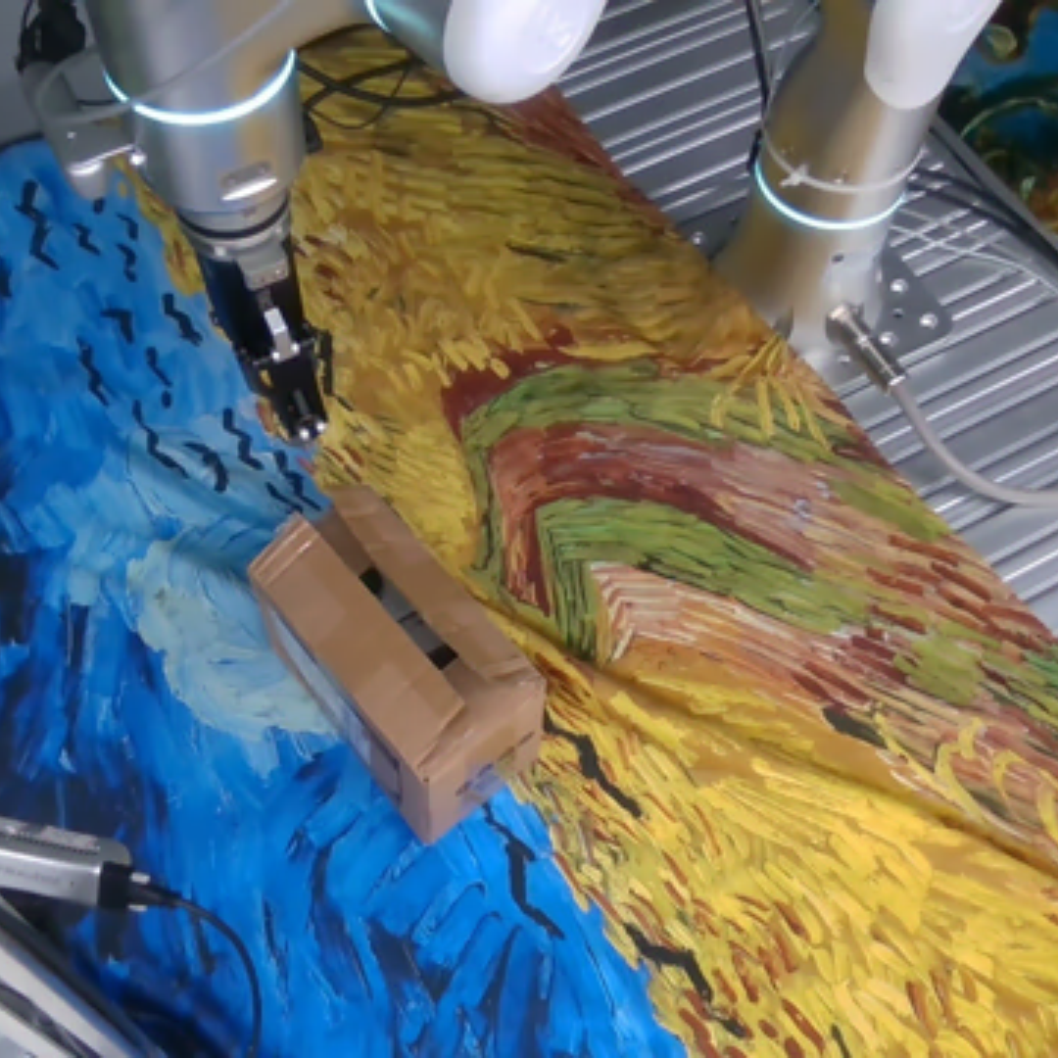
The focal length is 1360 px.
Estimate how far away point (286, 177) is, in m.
0.765
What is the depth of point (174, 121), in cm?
71.4
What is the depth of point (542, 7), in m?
0.635
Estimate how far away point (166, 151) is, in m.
0.724
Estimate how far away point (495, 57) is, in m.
0.642
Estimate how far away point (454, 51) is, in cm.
64.5
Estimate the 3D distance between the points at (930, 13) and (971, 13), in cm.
4.8
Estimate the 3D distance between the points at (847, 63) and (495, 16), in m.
0.433
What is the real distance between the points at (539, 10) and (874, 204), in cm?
52.6
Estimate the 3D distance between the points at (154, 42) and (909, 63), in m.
0.543
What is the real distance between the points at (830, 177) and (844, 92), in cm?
8.1
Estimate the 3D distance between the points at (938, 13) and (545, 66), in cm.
37.6
